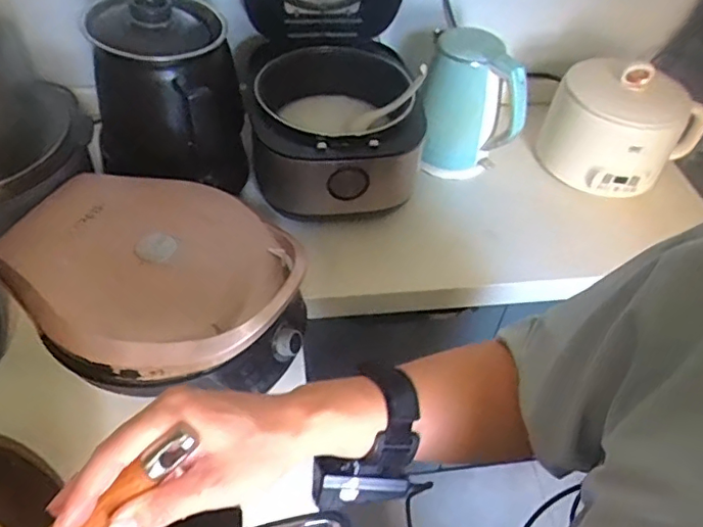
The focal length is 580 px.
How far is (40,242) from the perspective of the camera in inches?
27.12

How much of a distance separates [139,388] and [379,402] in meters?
0.352

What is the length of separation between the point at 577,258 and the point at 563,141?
0.241 meters

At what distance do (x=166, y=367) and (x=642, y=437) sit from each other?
1.591ft

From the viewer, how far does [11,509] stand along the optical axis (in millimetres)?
518

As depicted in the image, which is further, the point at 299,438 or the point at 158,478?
the point at 299,438

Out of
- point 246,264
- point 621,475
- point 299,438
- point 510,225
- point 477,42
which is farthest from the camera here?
point 510,225

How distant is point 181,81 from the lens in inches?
29.90

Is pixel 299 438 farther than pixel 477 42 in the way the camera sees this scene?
No

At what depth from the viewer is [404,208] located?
2.922 feet

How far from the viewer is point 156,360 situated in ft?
2.023

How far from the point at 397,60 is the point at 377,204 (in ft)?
0.848

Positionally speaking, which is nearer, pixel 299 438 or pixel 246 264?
pixel 299 438

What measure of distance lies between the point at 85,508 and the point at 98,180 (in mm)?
536

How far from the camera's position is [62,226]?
709mm

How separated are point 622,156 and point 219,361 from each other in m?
0.689

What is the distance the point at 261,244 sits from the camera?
717mm

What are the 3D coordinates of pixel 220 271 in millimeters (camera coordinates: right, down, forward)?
(-154, 9, 680)

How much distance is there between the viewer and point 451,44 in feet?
2.967

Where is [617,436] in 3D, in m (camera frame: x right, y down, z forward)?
(0.128, 0.083, 0.279)

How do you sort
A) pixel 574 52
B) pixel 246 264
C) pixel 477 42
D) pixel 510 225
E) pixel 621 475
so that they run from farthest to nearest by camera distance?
pixel 574 52
pixel 510 225
pixel 477 42
pixel 246 264
pixel 621 475

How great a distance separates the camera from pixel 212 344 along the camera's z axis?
617 millimetres

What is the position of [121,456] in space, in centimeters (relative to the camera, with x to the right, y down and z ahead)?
(-13.1, 10.9, 32.9)
